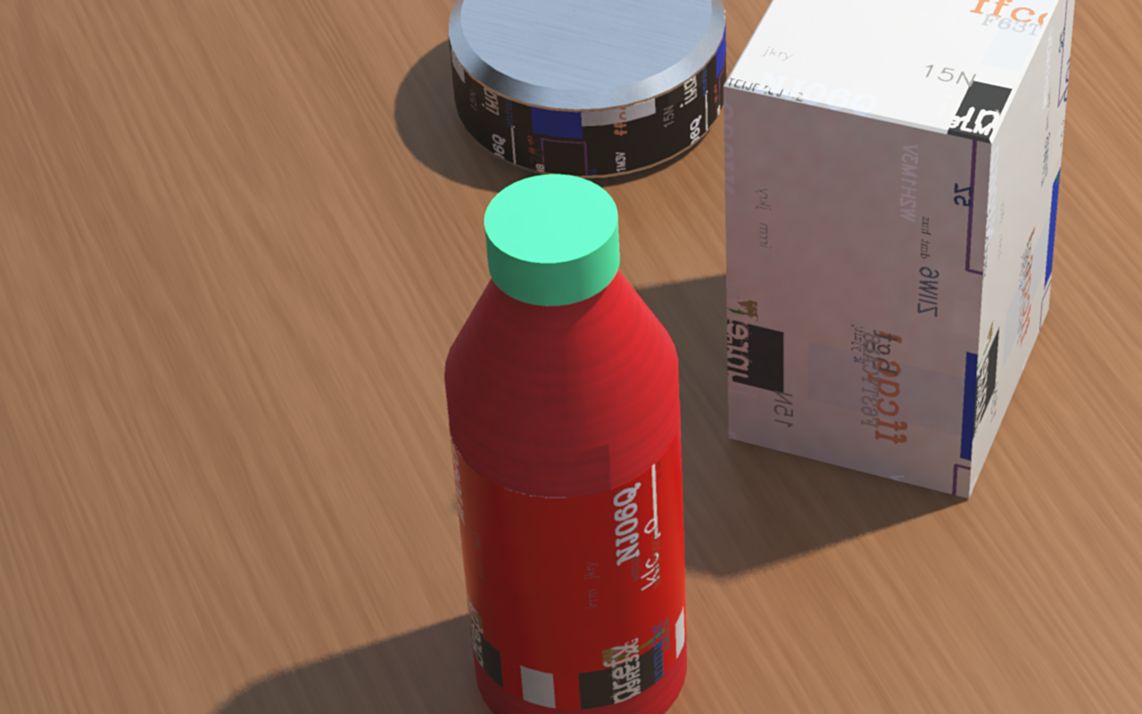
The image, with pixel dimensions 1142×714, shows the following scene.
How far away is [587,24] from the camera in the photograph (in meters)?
0.931

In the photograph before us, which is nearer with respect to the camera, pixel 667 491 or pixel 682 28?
pixel 667 491

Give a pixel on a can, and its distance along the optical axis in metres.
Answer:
[587,80], 0.911 metres

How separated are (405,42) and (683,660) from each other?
28.2 cm

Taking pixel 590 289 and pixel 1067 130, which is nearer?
pixel 590 289

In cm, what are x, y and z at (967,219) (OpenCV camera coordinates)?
(9.9, -3.4, 76.1)

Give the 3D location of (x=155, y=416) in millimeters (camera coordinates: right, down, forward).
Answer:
(-118, 17, 867)

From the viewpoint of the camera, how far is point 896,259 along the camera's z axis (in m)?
0.780

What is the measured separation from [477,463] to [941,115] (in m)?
0.144

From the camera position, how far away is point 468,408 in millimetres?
708

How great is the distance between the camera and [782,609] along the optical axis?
2.640 feet

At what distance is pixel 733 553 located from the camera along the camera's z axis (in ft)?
2.689

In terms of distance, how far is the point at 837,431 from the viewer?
0.831m

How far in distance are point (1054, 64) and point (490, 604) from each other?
0.205 m

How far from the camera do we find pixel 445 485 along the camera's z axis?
0.843 m

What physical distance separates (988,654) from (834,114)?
5.80 inches

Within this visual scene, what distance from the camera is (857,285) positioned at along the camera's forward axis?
2.596ft

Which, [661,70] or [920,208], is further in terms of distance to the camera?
[661,70]
